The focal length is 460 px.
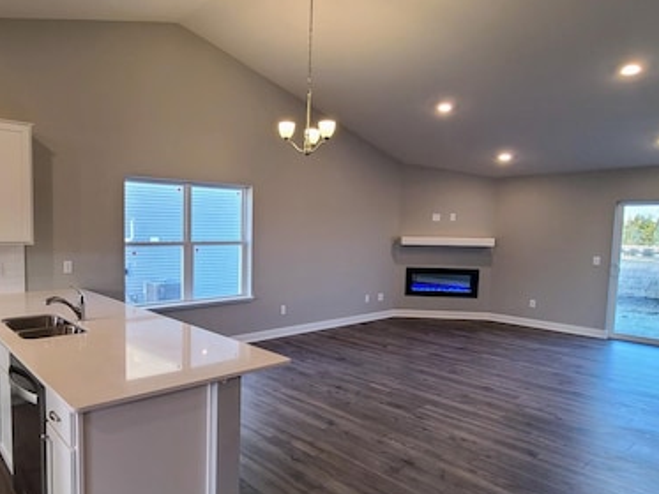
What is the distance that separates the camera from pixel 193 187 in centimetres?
520

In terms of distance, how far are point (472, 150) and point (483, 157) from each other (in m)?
0.34

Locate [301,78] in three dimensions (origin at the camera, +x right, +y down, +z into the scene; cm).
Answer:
(-40, -205, 575)

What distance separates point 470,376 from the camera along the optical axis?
17.2 feet

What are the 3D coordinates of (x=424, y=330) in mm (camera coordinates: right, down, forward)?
(1374, 1317, 7562)

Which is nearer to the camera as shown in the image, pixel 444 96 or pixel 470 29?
pixel 470 29

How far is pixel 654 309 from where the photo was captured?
7498 mm

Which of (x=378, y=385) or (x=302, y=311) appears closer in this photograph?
(x=378, y=385)

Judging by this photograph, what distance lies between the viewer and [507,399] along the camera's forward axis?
15.1 feet

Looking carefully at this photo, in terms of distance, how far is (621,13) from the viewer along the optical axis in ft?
13.3

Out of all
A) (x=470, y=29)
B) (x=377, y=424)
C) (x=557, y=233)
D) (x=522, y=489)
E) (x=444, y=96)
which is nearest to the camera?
(x=522, y=489)

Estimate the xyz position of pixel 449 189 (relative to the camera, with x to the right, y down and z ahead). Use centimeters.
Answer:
(193, -96, 856)

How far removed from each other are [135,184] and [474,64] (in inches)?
143

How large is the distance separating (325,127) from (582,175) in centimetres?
542

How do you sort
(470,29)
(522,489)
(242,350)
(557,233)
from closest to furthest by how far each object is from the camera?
(242,350), (522,489), (470,29), (557,233)

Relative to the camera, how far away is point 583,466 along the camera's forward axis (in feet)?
11.1

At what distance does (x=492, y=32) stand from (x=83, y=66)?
3.68m

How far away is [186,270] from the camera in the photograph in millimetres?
5190

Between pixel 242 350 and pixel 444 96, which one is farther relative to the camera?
pixel 444 96

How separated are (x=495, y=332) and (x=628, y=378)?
2.24 metres

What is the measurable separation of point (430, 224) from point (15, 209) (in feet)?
22.0

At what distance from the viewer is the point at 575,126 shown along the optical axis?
6.24m

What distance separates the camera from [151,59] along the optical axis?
456cm
